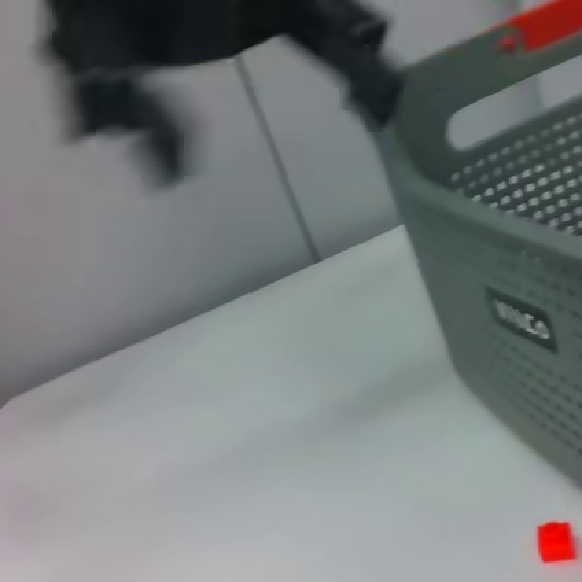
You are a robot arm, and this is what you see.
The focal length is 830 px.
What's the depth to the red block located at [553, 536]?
Around 38.9 centimetres.
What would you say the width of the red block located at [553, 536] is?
Around 1.6 centimetres.
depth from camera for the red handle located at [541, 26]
Around 51.9 centimetres.
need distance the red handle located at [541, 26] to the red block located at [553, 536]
Around 31.3 centimetres.
